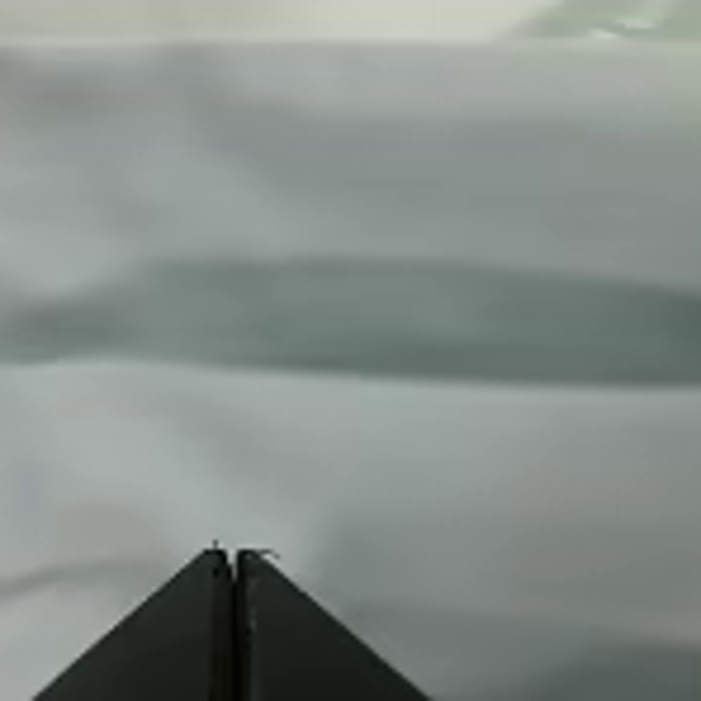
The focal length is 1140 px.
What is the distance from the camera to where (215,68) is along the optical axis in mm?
285

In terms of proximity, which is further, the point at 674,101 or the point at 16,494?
the point at 674,101

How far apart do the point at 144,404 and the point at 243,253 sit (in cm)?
4.7

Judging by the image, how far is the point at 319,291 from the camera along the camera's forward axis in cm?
30.6

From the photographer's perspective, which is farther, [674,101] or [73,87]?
[674,101]

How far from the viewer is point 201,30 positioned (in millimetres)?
282

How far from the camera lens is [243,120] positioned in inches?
11.42

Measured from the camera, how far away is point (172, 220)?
279 mm

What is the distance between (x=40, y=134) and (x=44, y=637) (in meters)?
0.119

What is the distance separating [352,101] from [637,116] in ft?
0.347

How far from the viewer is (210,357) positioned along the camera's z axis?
0.946 feet

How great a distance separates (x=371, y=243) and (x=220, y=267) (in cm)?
4.8

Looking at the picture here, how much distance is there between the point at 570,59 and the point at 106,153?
15.6 cm

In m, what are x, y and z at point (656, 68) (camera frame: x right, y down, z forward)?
(0.095, -0.088, 0.373)

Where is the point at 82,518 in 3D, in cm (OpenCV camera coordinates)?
(-6.5, 4.1, 27.0)

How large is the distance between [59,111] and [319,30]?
0.077 meters

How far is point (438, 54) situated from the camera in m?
0.326

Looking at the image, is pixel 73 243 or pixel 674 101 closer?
pixel 73 243

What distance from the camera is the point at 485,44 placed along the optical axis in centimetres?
33.5

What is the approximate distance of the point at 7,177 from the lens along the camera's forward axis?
255 mm

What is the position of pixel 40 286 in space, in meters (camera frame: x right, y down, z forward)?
(-0.072, -0.015, 0.260)
